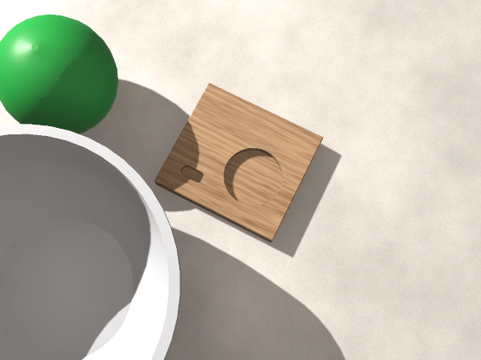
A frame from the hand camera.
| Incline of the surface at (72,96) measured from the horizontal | 50° |
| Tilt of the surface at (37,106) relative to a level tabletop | 50° |
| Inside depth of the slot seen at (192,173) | 0.3 centimetres |
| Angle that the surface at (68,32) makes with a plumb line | 55° |
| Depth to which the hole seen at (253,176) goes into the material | 0.4 centimetres |
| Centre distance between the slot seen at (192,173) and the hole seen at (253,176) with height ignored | 3.1 centimetres |
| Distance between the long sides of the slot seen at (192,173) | 0.6 centimetres |
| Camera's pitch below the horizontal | 76° |
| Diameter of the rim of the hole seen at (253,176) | 3.0 centimetres |
